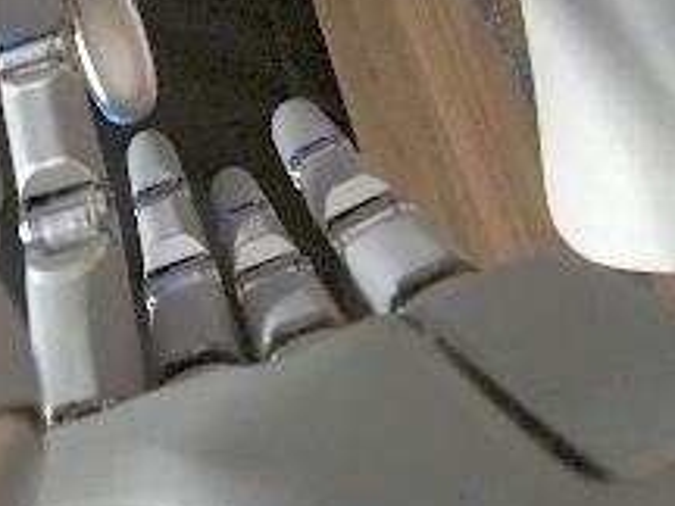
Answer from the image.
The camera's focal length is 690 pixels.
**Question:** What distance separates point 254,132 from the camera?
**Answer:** 0.714 m

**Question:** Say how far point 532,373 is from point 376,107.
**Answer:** 0.582 m

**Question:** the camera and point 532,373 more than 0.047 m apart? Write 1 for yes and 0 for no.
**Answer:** 1

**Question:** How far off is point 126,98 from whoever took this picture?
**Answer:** 0.158 m

